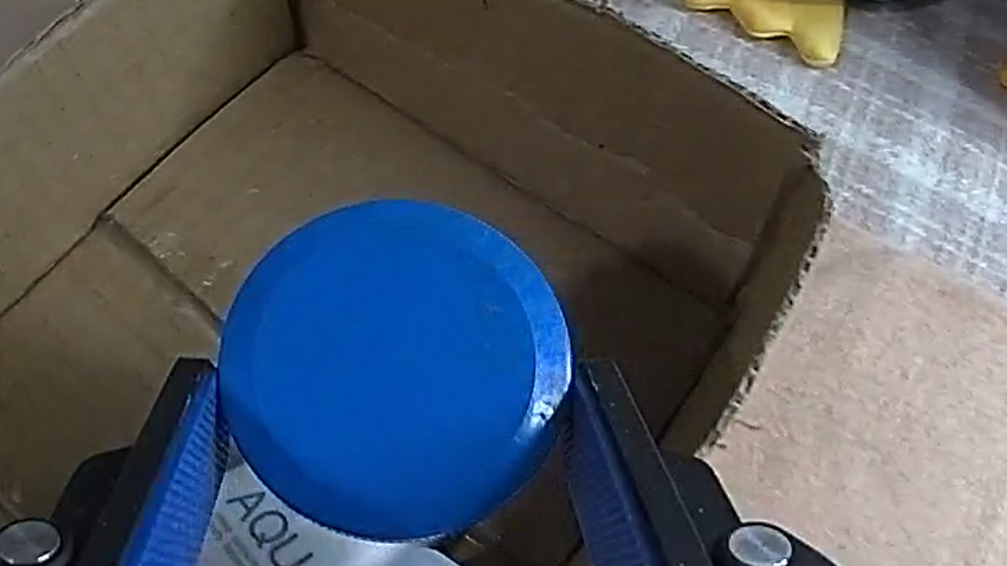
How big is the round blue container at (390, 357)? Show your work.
Real span: about 4.6 cm
Edge pixels: (229, 313), (551, 423)
Span in pixels = sqrt((551 - 229)^2 + (423 - 313)^2) = 340 px
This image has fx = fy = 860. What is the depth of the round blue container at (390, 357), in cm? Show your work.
Depth = focal length * real span / span in pixels = 860 * 4.6 / 340 = 11.6 cm
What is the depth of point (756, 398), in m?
0.19
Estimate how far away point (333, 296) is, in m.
0.12
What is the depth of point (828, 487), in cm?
17.4
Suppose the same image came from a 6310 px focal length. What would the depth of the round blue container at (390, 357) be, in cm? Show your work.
Depth = focal length * real span / span in pixels = 6310 * 4.6 / 340 = 85.4 cm
